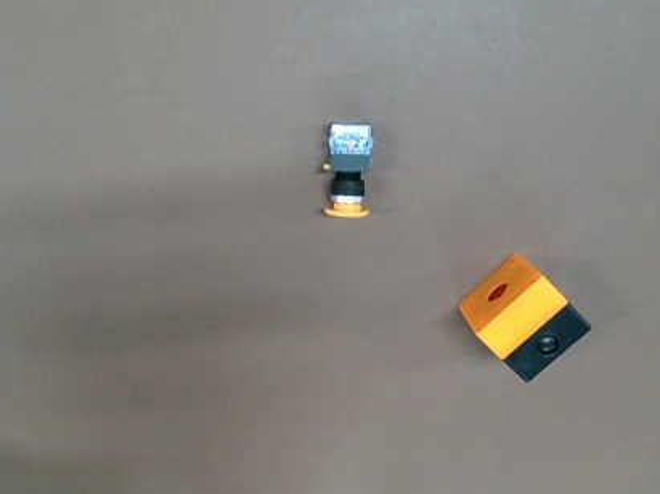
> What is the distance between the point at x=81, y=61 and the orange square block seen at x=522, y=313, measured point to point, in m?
~0.419 metres
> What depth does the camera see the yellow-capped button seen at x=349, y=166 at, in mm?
~518 millimetres
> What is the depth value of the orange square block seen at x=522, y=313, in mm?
~502 millimetres
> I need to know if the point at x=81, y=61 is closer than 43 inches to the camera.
Yep
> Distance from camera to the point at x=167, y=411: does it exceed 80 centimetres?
Nope
